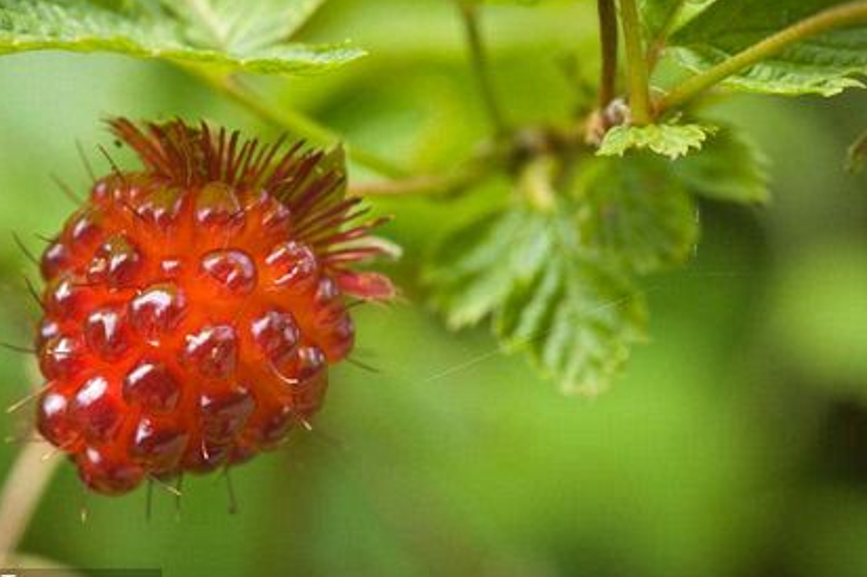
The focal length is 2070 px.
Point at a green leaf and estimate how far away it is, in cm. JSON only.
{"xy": [93, 24], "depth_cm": 11.5}
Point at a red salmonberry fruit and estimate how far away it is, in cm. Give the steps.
Pixel: (198, 306)
Edges: (81, 474), (308, 150)
Size in the image = sqrt((308 - 81)^2 + (474 - 150)^2) = 396 px
Actual size: about 2.1 cm
Distance = focal length * actual size / size in the image = 2070 * 2.1 / 396 = 11.0 cm
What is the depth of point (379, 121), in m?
0.17
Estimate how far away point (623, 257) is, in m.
0.12
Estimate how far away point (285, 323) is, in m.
0.11
